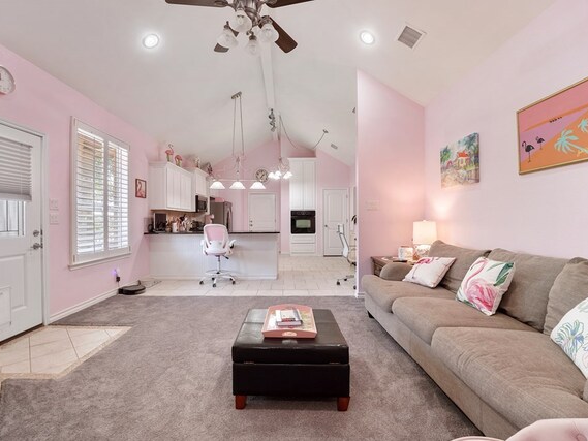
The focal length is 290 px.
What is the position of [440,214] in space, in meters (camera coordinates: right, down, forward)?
(1.81, -0.08, 3.67)

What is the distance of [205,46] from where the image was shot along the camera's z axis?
3.64 meters

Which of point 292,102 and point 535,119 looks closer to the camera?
point 535,119

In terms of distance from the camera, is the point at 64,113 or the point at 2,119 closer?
the point at 2,119

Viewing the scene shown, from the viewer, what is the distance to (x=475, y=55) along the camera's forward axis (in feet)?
9.46

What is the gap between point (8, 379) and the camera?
1855 millimetres

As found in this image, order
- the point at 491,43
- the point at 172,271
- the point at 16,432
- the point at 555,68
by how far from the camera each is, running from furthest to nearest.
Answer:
the point at 172,271
the point at 491,43
the point at 555,68
the point at 16,432

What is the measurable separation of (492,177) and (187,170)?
5465 mm

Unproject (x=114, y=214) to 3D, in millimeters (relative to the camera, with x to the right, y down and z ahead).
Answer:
(-2568, -90, 3993)

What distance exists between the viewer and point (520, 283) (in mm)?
2021

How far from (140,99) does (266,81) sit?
7.19ft

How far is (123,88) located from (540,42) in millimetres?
4248

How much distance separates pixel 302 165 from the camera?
8363mm

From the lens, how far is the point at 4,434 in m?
1.38

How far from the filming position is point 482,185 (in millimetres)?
2936

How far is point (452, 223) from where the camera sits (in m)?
3.44

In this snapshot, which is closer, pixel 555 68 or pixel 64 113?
pixel 555 68

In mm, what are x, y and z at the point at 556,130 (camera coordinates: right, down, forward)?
(1823, -628, 2100)

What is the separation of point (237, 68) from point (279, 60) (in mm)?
666

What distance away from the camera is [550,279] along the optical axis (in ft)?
6.18

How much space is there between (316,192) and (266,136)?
2255mm

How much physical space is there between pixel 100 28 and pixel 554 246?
4.28 metres

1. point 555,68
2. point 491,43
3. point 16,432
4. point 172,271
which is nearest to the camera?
point 16,432
